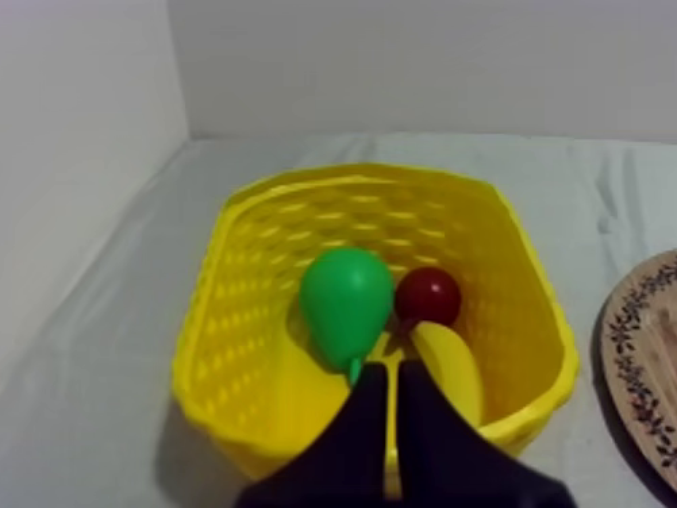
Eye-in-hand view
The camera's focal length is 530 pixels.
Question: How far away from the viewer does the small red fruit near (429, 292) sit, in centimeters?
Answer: Roughly 36.0 cm.

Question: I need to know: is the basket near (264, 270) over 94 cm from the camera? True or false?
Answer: False.

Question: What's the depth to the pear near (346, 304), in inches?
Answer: Roughly 13.3 in.

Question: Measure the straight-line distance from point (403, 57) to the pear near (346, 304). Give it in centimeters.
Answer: Roughly 43.9 cm.

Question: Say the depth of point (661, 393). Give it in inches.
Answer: Roughly 11.6 in.

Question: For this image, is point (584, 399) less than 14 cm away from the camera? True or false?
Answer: False.

